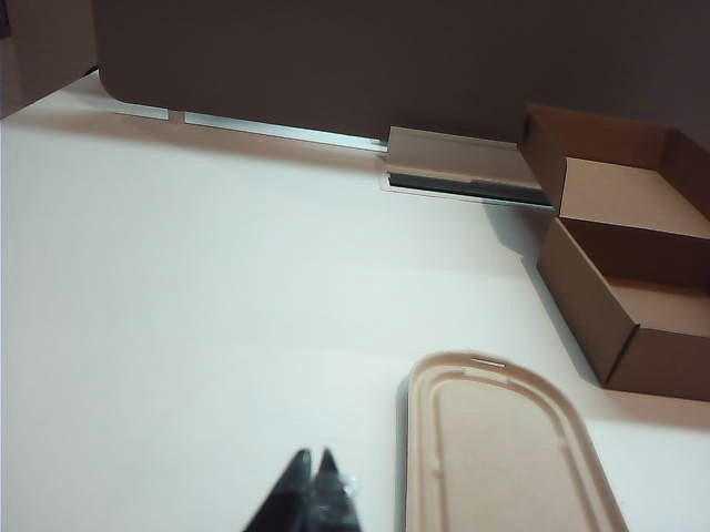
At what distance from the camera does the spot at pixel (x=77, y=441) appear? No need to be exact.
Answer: 0.29 m
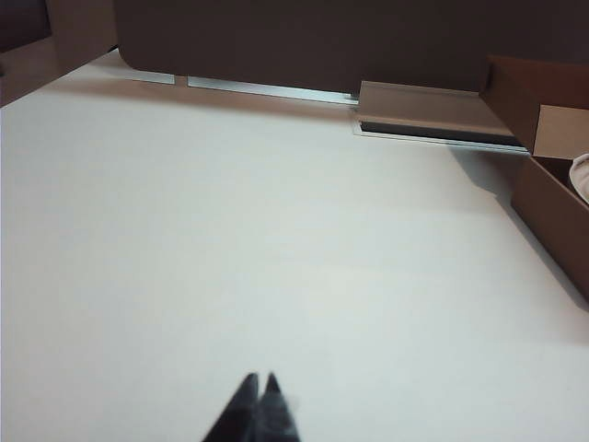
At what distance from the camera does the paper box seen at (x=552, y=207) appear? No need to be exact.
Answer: 0.41 m
